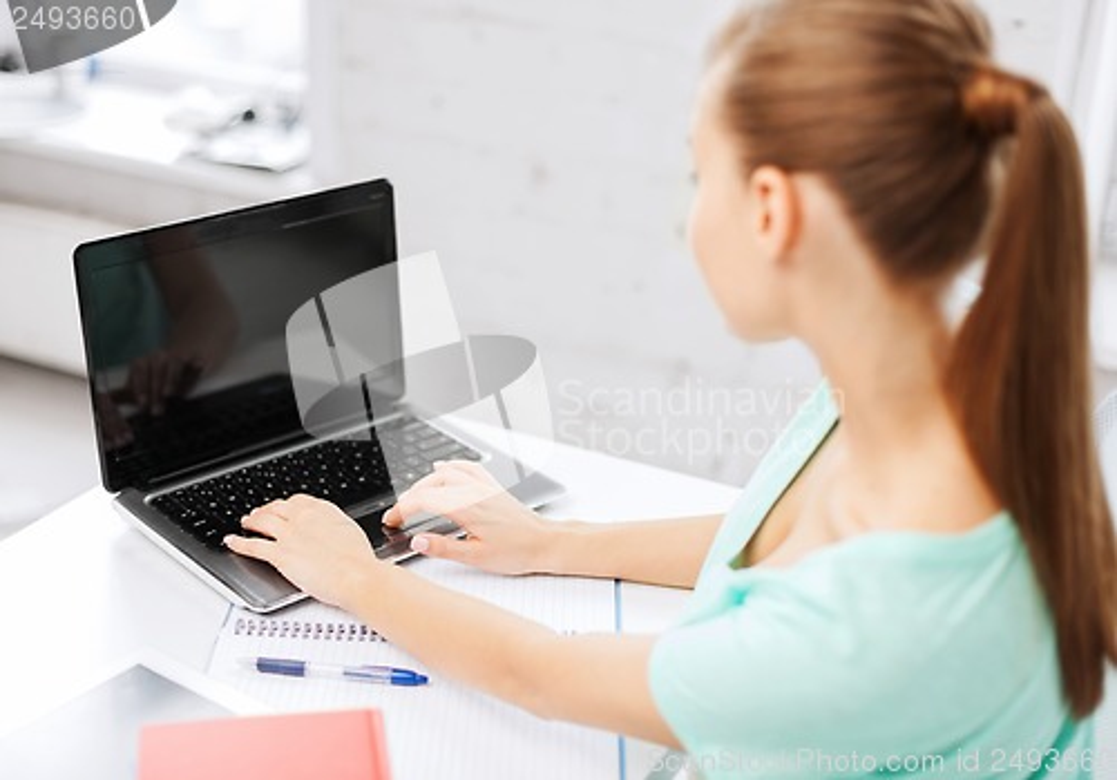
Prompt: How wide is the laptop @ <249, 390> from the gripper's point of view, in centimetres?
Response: 35.2 centimetres.

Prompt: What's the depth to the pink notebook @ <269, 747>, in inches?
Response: 56.8 inches.

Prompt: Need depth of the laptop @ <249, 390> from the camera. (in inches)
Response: 73.2 inches.

